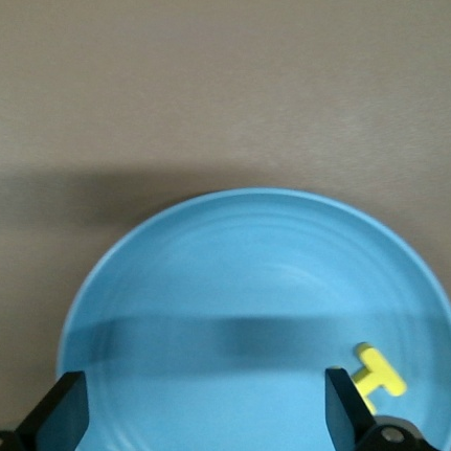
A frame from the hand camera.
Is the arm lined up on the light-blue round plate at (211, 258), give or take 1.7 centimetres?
No

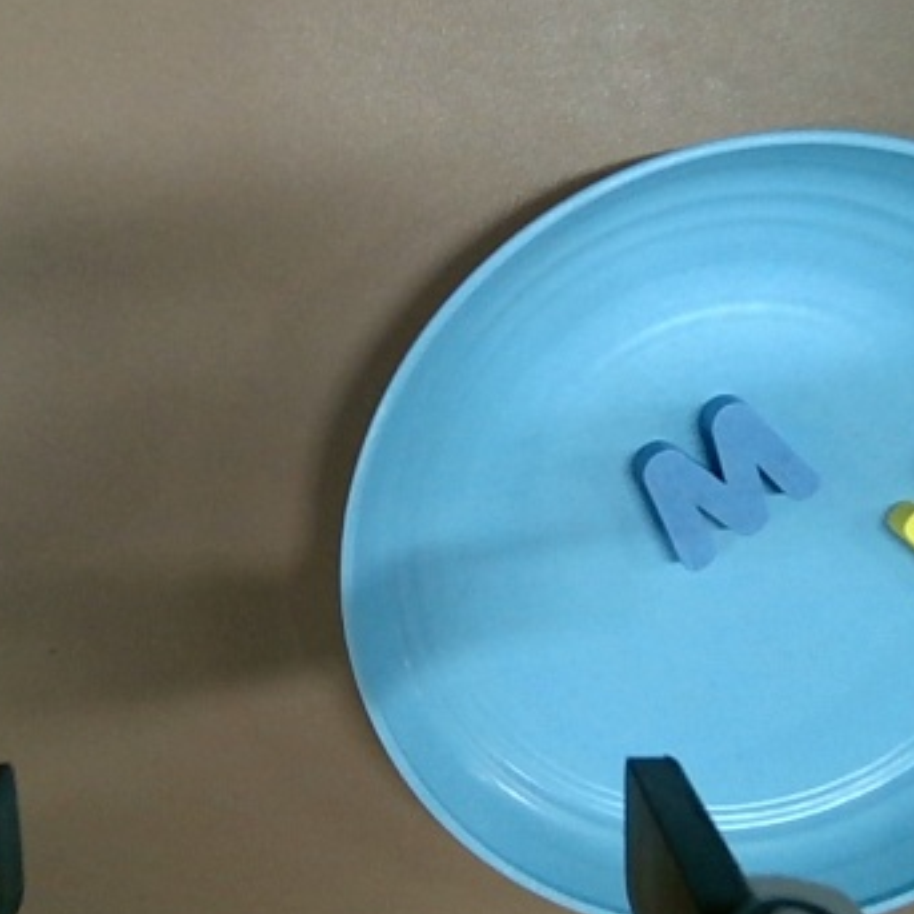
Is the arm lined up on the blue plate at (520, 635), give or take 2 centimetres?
No

